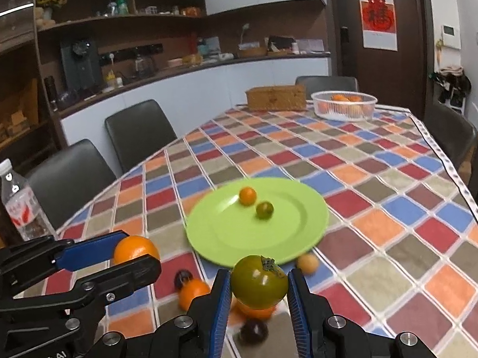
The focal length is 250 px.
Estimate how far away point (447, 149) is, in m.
0.536
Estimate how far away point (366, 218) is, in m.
0.369
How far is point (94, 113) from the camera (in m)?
0.913
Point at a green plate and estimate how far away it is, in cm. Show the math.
Location: (226, 230)
Edge pixels: (186, 227), (328, 215)
Apparent size = sqrt((328 - 186)^2 + (227 - 215)^2) = 143 px
Physical size: about 21.7 cm
Depth = focal length * physical size / apparent size = 250 * 21.7 / 143 = 37.9 cm
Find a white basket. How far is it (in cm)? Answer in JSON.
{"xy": [338, 111], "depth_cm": 80.1}
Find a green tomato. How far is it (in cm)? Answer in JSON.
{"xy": [259, 282], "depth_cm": 11.1}
